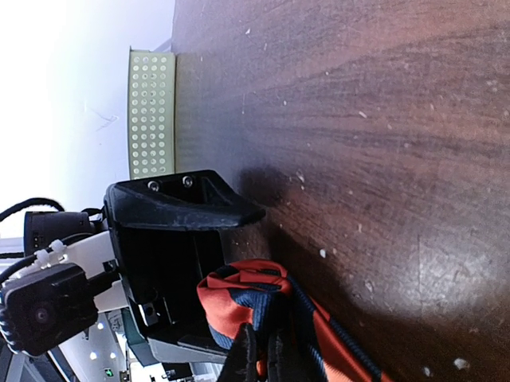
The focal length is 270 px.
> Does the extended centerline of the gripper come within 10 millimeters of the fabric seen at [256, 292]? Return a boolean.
false
